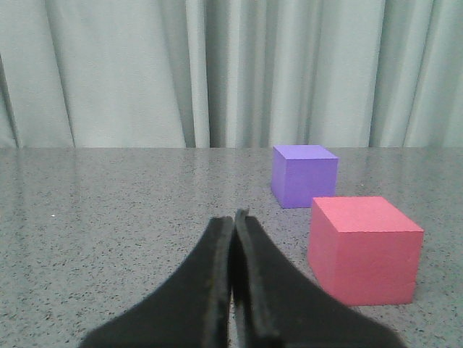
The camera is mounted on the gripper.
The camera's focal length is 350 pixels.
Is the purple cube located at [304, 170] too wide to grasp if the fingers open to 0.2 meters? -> Nope.
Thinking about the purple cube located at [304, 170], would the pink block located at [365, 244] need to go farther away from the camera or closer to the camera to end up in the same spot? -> Farther.
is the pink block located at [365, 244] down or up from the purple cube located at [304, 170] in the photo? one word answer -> Down.
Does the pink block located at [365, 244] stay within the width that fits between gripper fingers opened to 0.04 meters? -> Nope.
